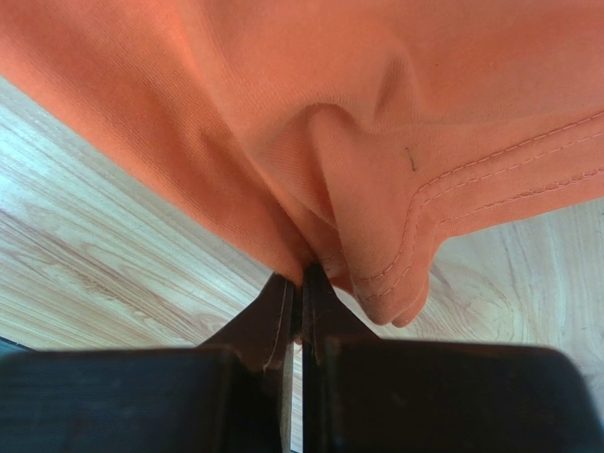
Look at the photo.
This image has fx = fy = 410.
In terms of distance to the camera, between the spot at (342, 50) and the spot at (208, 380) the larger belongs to the spot at (342, 50).
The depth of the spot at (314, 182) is 11.9 cm.
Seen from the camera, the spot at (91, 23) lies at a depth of 8.6 cm.
